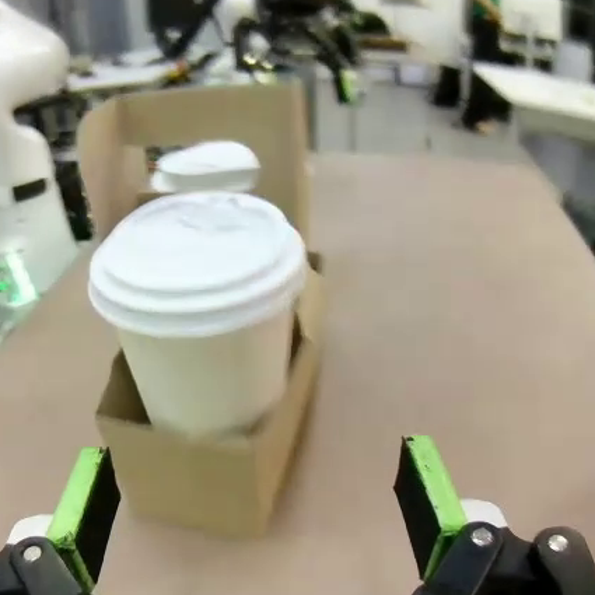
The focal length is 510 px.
1. What's the grasp width for the domed lid at pixel <206, 262>? I need it in mm. No need to be exact. Reply in plain English.
The breadth of the domed lid at pixel <206, 262> is about 84 mm.
2. The domed lid at pixel <206, 262> is how far from the camera? I need it in mm. No need to be exact. Reply in plain English.
Relative to the camera, the domed lid at pixel <206, 262> sits at a depth of 183 mm.
